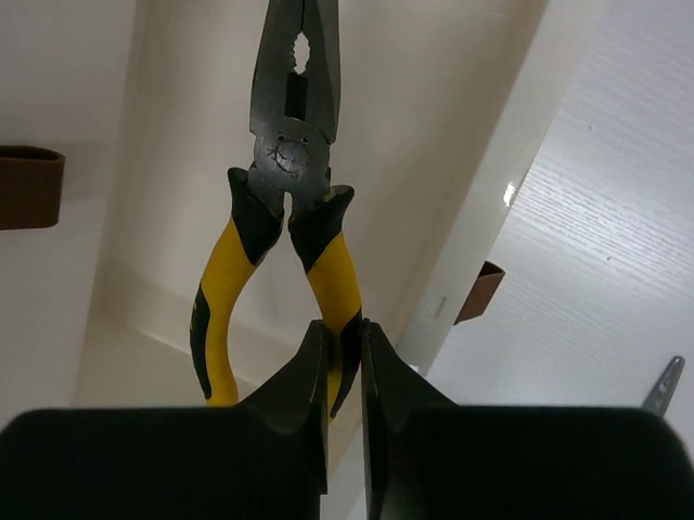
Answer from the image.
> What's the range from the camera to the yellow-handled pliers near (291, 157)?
Roughly 101 millimeters
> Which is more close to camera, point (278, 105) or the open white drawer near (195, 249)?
Point (278, 105)
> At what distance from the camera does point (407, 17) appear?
Roughly 190 millimeters
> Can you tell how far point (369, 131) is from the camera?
Roughly 202 millimeters
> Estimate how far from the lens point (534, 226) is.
Roughly 260 millimeters
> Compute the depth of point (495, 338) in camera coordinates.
Roughly 285 millimeters
